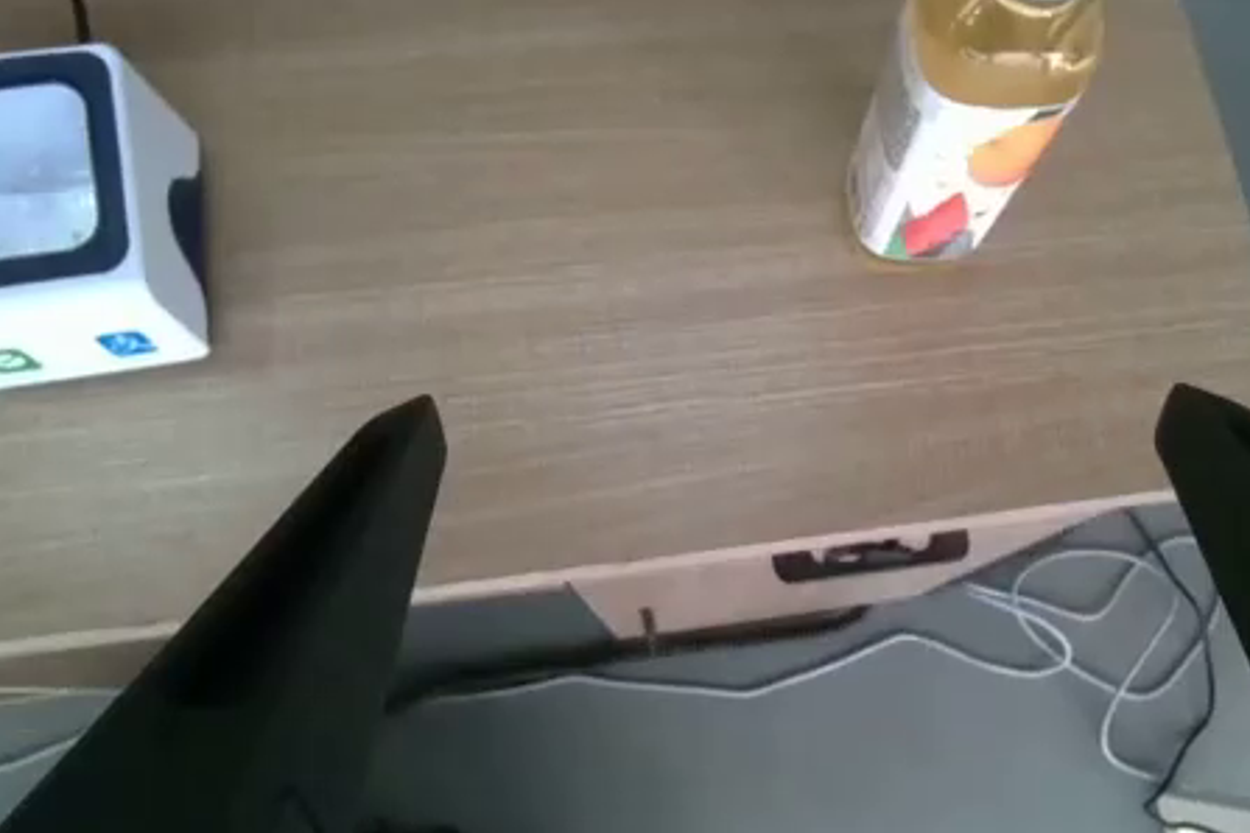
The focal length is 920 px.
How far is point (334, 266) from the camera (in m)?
0.406
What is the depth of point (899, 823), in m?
1.082
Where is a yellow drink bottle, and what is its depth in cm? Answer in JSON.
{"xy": [966, 110], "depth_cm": 31.0}
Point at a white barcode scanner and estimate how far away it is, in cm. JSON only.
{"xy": [23, 216], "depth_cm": 34.1}
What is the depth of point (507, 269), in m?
0.411
